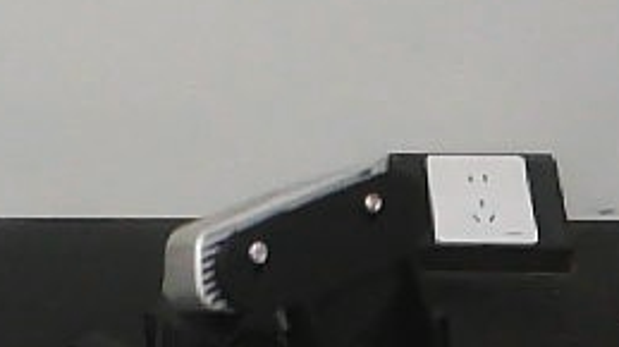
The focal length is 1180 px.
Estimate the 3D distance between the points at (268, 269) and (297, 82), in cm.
71.4
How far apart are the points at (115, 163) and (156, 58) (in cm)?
10.9
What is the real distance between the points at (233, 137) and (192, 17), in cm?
11.6
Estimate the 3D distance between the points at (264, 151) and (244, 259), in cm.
73.6
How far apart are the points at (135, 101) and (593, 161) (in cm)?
41.5
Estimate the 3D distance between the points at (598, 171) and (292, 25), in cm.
31.2
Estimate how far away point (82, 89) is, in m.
1.033
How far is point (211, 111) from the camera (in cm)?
103.7
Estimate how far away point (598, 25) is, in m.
1.003
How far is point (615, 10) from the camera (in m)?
0.998
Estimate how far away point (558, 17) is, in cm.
99.6
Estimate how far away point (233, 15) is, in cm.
99.9
